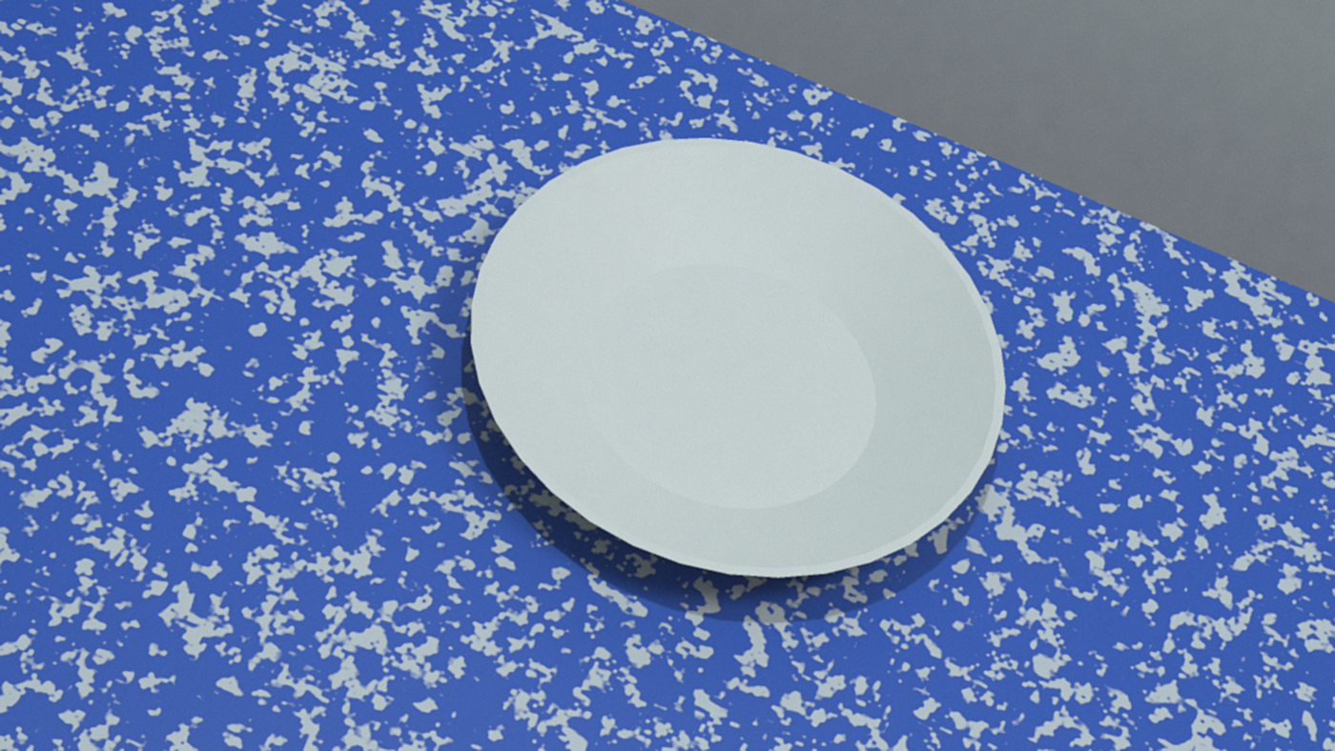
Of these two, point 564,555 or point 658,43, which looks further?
point 658,43

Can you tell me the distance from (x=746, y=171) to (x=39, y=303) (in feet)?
0.723

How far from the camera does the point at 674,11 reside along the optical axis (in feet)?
3.920

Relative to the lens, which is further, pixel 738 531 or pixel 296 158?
pixel 296 158

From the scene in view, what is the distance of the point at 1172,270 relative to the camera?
974 millimetres

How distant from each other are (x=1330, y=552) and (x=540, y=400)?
24.6 centimetres

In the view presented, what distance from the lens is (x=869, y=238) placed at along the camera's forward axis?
93.7cm

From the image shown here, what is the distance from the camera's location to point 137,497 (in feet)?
2.802

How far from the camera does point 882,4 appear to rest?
114.9 centimetres

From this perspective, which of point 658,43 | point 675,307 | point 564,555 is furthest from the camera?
point 658,43

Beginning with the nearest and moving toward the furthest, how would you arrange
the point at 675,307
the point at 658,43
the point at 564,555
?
the point at 564,555 < the point at 675,307 < the point at 658,43

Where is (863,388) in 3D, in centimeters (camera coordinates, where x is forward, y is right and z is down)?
(91.8, 6.0, 0.4)

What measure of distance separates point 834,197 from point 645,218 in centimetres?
6.0

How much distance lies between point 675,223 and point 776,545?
0.403 ft

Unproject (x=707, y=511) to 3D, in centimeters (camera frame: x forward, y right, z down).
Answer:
(87.8, 1.2, 4.0)

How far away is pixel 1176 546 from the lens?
2.979ft

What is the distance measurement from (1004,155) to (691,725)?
0.408 m

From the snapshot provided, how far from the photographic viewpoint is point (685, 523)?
0.868m

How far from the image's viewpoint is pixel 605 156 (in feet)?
3.050

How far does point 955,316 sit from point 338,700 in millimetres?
228

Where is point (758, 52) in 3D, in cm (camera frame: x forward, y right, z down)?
(119.4, 3.6, -12.8)

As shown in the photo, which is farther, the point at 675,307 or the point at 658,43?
the point at 658,43

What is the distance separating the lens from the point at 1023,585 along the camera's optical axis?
89.0cm
